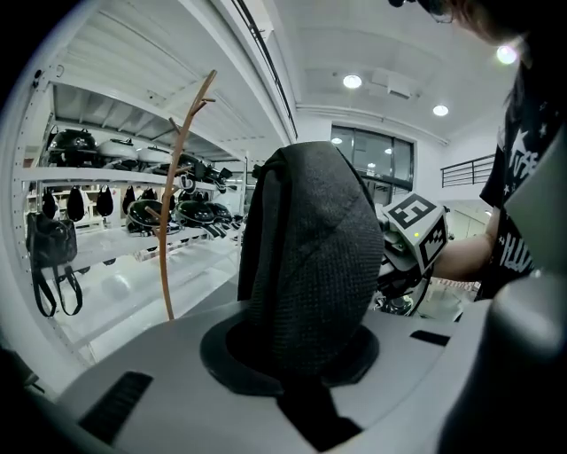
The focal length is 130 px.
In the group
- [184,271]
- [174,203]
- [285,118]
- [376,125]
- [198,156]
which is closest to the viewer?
[184,271]

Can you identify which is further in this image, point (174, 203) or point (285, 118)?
point (285, 118)

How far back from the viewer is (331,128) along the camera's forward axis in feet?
13.91

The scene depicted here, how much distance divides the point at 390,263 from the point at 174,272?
1495 millimetres

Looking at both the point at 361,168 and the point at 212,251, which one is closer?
the point at 212,251

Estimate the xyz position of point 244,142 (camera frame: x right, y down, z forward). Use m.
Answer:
(-1.056, -2.267, 3.135)

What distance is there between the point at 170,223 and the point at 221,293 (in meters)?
0.94

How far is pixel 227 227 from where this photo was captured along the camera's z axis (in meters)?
1.49

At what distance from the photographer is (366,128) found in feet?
12.17

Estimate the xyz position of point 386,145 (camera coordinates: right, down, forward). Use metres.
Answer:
(3.815, -3.050, 3.817)

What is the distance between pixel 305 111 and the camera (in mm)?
3987

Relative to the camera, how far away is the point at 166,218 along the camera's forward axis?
49.3 centimetres

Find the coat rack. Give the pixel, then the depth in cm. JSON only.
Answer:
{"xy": [163, 239], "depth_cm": 49.5}

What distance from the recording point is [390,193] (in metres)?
4.20

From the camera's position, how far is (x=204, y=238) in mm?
2019

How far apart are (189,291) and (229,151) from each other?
1.70 metres

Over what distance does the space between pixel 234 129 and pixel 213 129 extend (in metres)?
0.48

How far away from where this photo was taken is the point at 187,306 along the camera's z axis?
3.561 feet
